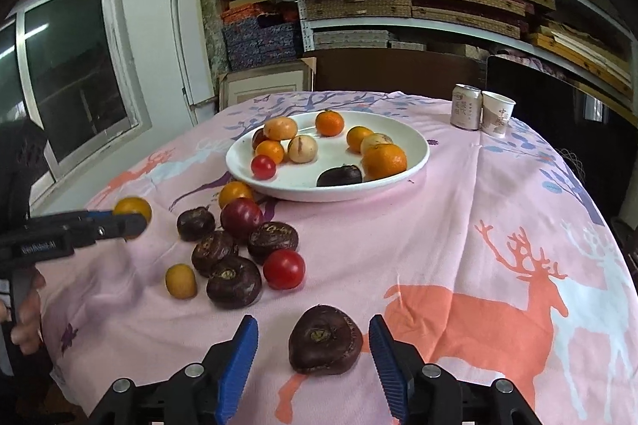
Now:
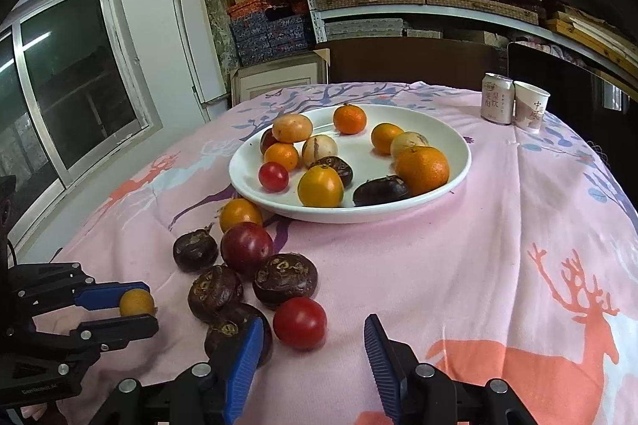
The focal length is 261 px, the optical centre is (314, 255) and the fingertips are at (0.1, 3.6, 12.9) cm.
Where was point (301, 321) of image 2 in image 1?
[286, 265]
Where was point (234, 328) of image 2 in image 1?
[232, 273]
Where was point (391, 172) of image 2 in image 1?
[359, 164]
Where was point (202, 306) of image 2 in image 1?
[205, 259]
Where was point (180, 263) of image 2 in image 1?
[182, 234]
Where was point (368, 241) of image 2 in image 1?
[340, 216]
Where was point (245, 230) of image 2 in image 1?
[241, 203]
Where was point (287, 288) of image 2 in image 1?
[274, 244]
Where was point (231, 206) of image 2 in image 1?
[228, 187]
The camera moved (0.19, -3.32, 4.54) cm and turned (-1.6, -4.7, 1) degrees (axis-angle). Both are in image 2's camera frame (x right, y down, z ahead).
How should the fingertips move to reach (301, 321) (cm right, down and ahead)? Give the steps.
Match in image 1: (286, 265)
Lens distortion: small
Without the rotation = (286, 265) rotated by (1.6, 4.7, -1) degrees = (308, 258)
Parallax in y = 258 - 321 = -63 px
Pixels from centre = 258 - 255 = 3 px
Depth = (focal length * move down - pixels from centre * move ahead) / parallax = (261 * (-3.32) - 3 * 4.54) / (-63) = (-866.52 - 13.62) / (-63) = -880.14 / (-63) = 14.0 cm
Right of the camera ≈ -0.7 cm
Down from the camera ≈ 3.7 cm
Offset = (right, down, depth) - fingertips = (-0.7, 3.7, 14.0) - (0.1, 3.6, 12.9) = (-0.8, 0.1, 1.1) cm
Would closing now pinch that exact spot? maybe
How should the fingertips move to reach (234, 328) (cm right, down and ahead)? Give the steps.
Match in image 1: (232, 273)
Lens distortion: small
Without the rotation = (232, 273) rotated by (1.6, 4.7, -1) degrees = (255, 267)
Parallax in y = 267 - 328 = -61 px
Pixels from centre = 267 - 255 = 12 px
Depth = (focal length * move down - pixels from centre * move ahead) / parallax = (261 * (-3.32) - 12 * 4.54) / (-61) = (-866.52 - 54.48) / (-61) = -921 / (-61) = 15.1 cm
Right of the camera ≈ -5.0 cm
Down from the camera ≈ 4.5 cm
Offset = (right, down, depth) - fingertips = (-5.0, 4.5, 15.1) - (0.1, 3.6, 12.9) = (-5.1, 0.9, 2.2) cm
Would closing now pinch that exact spot? no
